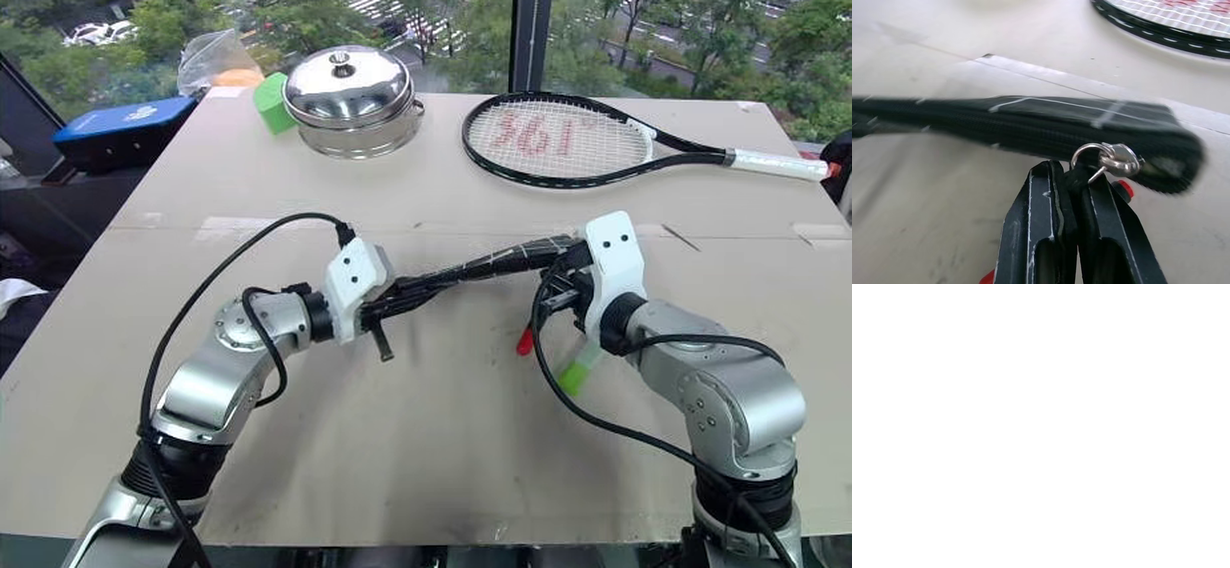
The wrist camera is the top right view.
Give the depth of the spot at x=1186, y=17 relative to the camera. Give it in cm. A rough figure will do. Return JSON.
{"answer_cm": 25}
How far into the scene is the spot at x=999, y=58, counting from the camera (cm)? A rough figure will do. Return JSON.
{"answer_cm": 27}
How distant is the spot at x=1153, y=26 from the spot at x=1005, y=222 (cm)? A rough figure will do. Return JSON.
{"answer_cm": 25}
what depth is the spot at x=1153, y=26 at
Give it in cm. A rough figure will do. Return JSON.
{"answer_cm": 23}
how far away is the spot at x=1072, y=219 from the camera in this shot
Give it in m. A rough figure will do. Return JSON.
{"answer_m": 0.06}
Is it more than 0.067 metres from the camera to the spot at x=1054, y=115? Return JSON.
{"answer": true}
